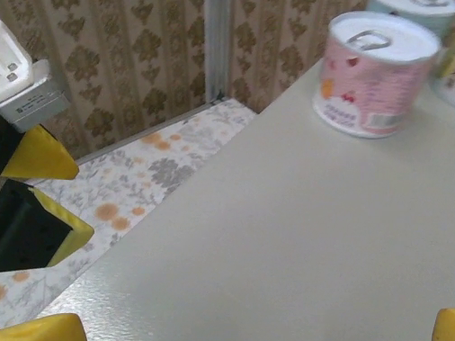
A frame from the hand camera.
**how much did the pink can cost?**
can't tell from the photo

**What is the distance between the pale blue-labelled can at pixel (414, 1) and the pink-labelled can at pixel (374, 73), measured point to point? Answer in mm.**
122

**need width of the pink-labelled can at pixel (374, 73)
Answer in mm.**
71

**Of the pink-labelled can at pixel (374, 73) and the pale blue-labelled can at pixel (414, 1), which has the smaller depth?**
pink-labelled can

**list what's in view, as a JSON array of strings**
["pink can with pull tab", "other cans partly in view", "pale grey tabletop", "floral-patterned surface", "brown patterned wall covering", "yellow and black gripper parts", "white device part"]

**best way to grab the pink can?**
grip around the sides, avoid the pull tab

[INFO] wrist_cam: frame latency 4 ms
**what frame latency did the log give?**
The logged frame latency is 4 ms.

